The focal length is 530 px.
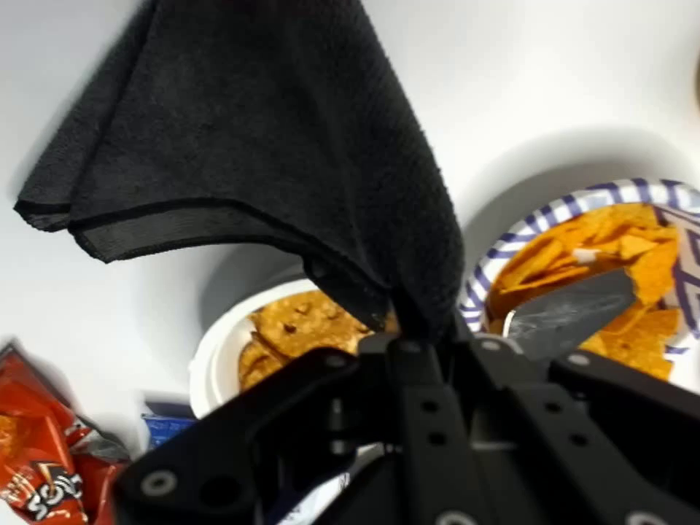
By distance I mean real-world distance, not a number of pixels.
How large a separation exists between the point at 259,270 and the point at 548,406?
23.8 cm

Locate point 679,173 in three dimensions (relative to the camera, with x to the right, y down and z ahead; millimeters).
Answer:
(184, -50, 313)

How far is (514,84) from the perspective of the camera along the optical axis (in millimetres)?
271

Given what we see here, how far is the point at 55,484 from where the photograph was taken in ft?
1.185

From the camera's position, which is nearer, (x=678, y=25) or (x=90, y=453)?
(x=678, y=25)

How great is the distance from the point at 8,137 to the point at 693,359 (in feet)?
1.517

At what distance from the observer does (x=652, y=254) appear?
326 millimetres

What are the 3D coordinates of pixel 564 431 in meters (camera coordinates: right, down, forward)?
(0.035, 0.028, 0.090)

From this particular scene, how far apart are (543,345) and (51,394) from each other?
311 millimetres

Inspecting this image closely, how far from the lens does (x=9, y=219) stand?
281mm

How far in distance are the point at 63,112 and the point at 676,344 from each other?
0.370m

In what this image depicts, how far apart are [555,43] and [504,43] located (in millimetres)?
25

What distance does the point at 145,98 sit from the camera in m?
0.246

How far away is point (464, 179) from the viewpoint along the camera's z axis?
299 millimetres

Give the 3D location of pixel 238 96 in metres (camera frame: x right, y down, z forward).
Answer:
(-0.052, -0.077, 0.247)

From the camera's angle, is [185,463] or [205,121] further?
[205,121]

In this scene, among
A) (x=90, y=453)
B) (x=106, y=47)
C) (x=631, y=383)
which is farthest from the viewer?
(x=90, y=453)

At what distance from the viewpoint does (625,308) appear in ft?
1.098

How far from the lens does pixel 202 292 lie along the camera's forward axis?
12.72 inches

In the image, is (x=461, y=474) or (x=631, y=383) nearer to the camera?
(x=461, y=474)

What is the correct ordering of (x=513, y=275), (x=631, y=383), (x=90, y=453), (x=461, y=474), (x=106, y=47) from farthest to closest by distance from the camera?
1. (x=90, y=453)
2. (x=513, y=275)
3. (x=106, y=47)
4. (x=631, y=383)
5. (x=461, y=474)

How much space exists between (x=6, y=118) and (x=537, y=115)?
26.5 cm

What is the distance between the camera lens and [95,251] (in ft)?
0.931
